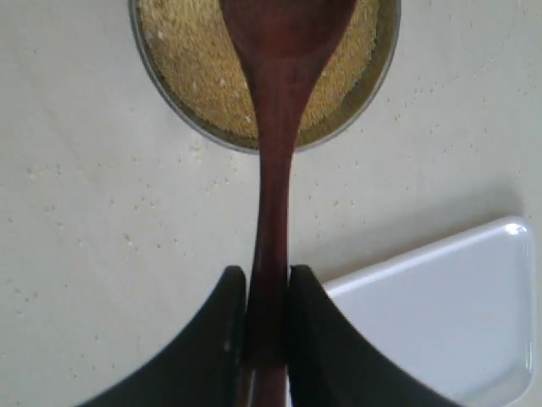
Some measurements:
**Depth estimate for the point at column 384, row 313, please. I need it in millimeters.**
353 millimeters

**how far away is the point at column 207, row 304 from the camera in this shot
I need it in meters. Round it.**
0.09 meters

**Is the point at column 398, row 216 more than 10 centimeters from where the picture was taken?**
yes

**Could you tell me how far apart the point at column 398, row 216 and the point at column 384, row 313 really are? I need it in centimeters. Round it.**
8 centimeters

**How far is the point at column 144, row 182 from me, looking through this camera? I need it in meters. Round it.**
0.27 meters

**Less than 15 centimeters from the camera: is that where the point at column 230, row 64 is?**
no

